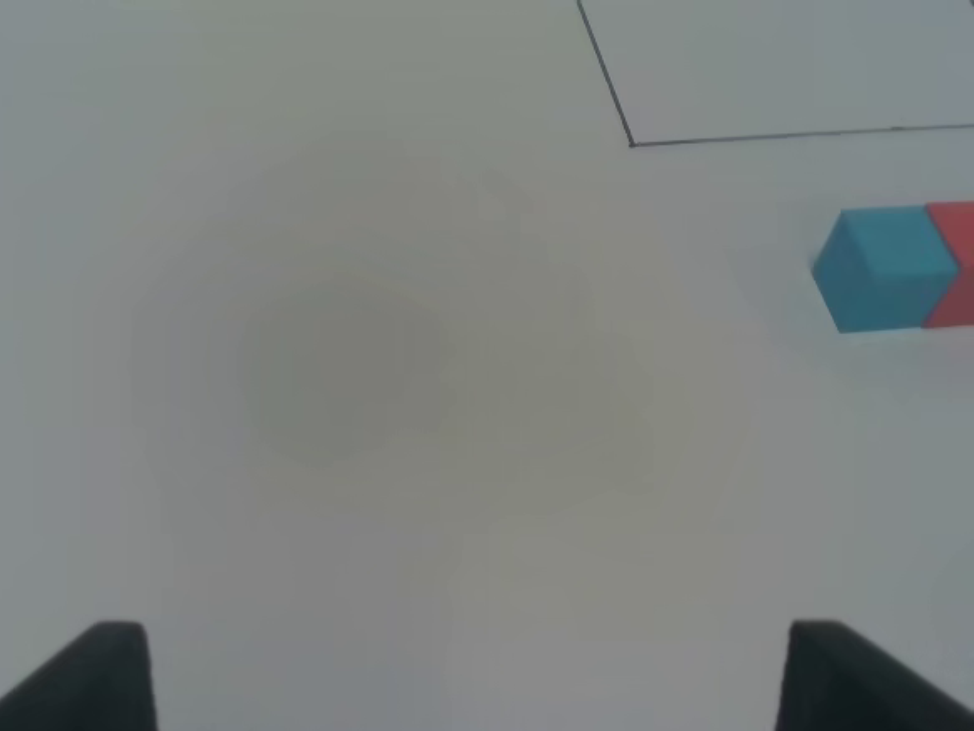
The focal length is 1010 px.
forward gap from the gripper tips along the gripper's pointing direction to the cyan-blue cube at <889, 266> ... 32.3 cm
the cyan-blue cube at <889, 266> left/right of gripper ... right
